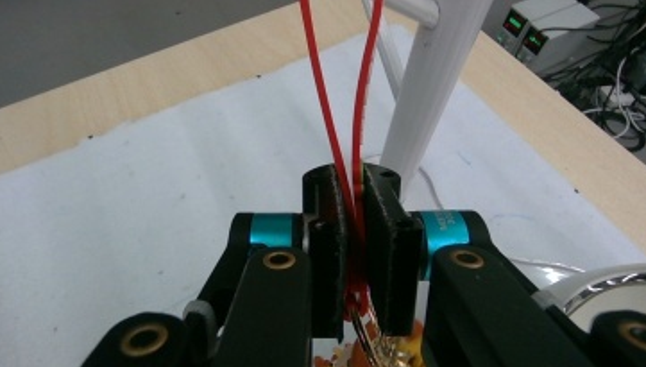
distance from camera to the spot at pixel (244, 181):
25.0 cm
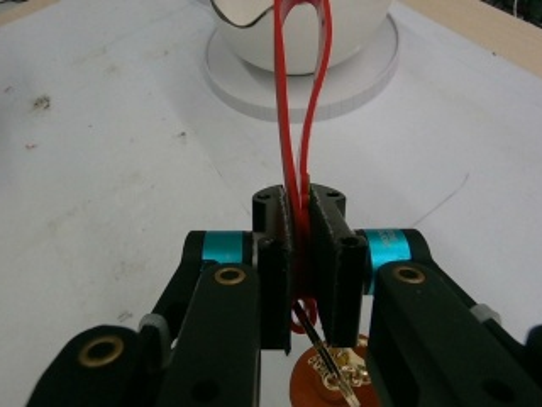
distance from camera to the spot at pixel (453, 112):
27.5 cm
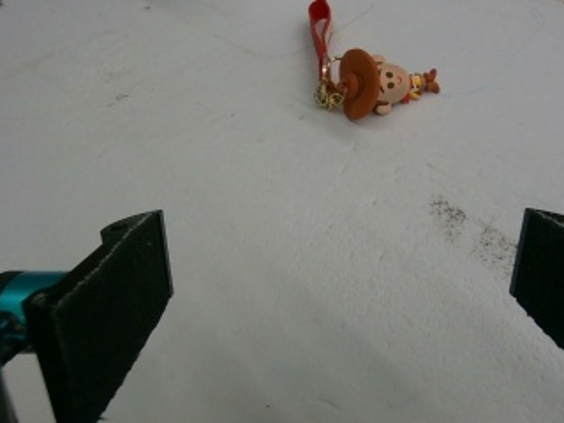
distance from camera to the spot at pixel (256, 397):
13.9 cm
